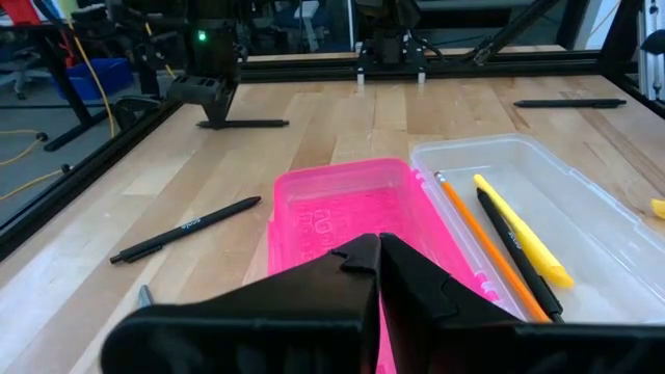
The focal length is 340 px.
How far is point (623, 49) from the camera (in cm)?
52.2
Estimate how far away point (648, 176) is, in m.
0.343
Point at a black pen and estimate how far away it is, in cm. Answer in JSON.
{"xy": [153, 244], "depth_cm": 30.8}
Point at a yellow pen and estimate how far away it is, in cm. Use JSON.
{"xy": [543, 260], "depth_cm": 25.1}
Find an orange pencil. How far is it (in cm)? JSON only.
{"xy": [521, 289], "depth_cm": 24.2}
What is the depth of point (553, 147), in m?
0.397
